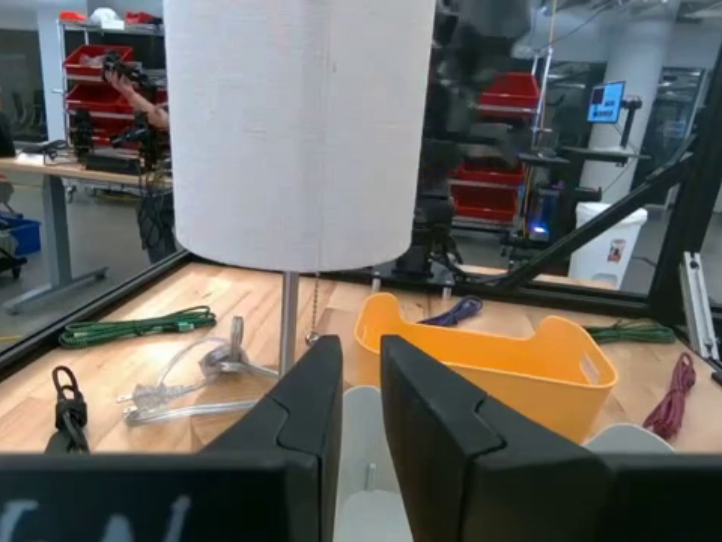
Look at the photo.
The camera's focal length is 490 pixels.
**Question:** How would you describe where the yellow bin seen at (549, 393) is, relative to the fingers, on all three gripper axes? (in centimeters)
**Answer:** 15.9 cm right, 14.8 cm down, 20.9 cm forward

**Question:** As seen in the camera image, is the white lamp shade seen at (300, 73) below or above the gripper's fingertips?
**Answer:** above

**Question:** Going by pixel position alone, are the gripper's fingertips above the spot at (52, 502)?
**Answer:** yes

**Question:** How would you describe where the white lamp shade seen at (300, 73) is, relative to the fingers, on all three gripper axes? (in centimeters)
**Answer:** 1.9 cm left, 6.7 cm up, 14.9 cm forward

